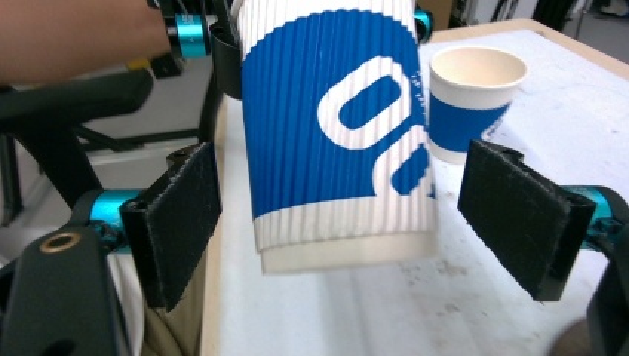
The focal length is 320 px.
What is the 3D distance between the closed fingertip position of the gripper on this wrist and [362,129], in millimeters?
35

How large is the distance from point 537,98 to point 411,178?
407 mm

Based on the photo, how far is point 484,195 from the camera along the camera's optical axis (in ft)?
0.320

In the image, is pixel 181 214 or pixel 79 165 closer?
pixel 181 214

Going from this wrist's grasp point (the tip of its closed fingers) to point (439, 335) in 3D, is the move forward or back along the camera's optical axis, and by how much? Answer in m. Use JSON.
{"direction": "forward", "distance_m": 0.097}

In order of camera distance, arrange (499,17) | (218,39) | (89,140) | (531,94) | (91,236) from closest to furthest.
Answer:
1. (91,236)
2. (218,39)
3. (531,94)
4. (499,17)
5. (89,140)

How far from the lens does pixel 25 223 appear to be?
1201 millimetres

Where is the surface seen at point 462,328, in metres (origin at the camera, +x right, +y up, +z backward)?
(0.097, -0.100, -0.211)

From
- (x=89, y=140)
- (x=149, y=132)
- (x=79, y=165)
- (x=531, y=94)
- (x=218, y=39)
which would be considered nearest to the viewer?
(x=218, y=39)

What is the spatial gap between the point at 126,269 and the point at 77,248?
1.133ft

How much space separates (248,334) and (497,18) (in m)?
1.325

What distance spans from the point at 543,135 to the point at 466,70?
0.394 feet

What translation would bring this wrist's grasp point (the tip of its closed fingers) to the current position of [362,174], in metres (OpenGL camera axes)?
(0.003, 0.007, 0.030)

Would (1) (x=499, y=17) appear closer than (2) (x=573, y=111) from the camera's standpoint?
No

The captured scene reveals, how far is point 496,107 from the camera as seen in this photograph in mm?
268

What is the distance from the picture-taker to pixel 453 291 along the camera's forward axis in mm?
230

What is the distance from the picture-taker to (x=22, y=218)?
121.7 cm

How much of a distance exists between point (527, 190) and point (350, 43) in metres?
0.057

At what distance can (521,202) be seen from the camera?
82mm

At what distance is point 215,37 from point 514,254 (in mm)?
112

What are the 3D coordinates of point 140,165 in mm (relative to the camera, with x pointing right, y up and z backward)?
(-773, 53, -1424)

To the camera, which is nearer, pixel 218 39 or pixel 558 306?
pixel 218 39

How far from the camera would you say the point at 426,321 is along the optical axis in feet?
0.710

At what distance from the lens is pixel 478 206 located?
0.100 meters

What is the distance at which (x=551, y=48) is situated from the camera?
48.6 cm

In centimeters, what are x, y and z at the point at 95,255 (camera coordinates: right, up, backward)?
(-4.0, -1.5, -5.9)

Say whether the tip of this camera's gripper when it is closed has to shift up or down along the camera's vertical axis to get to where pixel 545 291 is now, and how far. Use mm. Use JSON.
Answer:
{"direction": "down", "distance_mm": 21}
